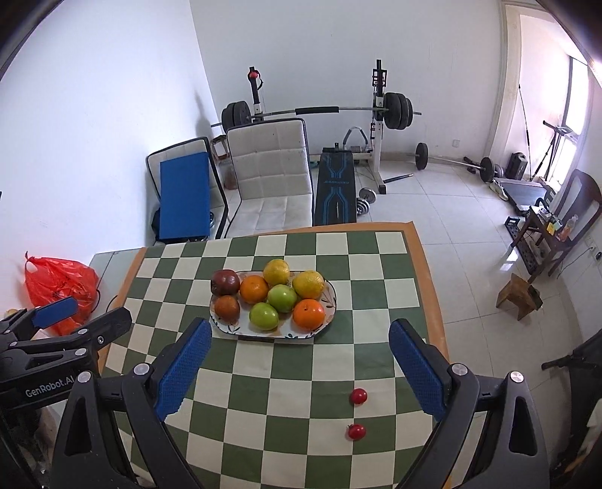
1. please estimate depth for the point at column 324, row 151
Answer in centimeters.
195.5 cm
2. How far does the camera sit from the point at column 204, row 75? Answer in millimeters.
1517 mm
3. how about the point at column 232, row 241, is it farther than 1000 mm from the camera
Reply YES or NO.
NO
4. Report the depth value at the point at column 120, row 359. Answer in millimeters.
433 mm
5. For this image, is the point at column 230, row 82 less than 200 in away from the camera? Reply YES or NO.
YES
